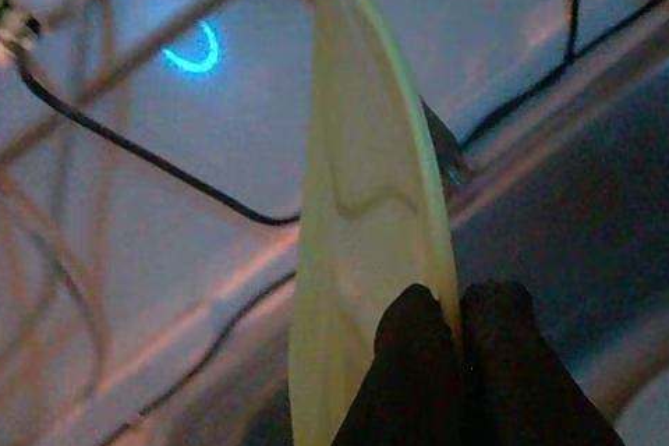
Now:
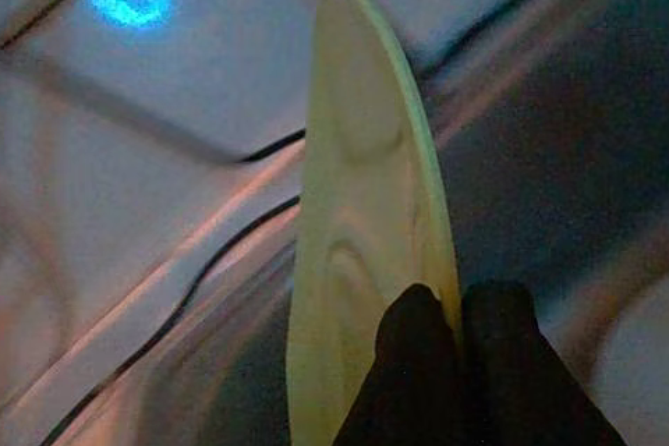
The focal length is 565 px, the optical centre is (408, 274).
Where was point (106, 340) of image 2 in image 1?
[138, 377]
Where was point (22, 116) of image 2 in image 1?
[87, 169]
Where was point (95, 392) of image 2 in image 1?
[128, 424]
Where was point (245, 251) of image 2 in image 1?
[275, 302]
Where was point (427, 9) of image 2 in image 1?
[461, 87]
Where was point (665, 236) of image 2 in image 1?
out of view
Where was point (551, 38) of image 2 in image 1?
[574, 125]
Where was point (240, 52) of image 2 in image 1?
[285, 120]
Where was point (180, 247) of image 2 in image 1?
[215, 294]
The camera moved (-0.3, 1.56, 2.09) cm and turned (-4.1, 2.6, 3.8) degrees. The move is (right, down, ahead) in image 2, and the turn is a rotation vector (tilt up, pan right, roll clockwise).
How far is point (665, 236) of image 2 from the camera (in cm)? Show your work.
In image 1: out of view, so can't triangulate
Estimated depth: about 39.4 cm
